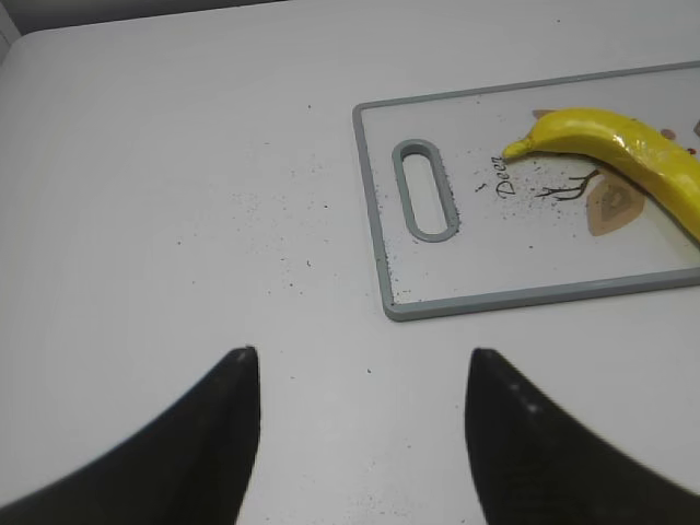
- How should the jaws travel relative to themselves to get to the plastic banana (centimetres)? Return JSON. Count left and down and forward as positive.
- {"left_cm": -19.9, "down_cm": -0.3, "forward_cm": 31.3}
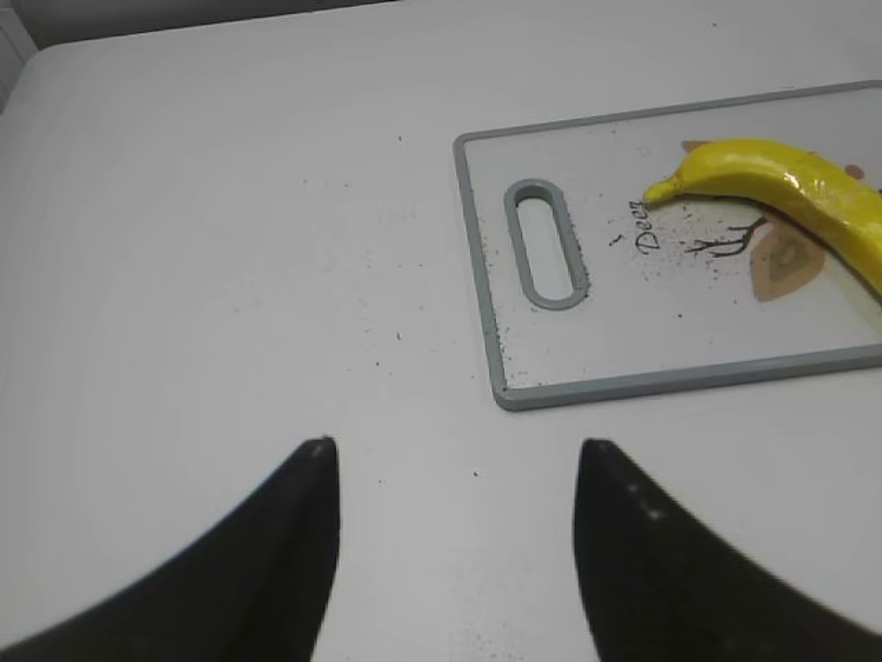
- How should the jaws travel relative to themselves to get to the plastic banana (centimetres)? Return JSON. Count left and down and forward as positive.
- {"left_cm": -19.8, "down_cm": -0.4, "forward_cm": 31.5}
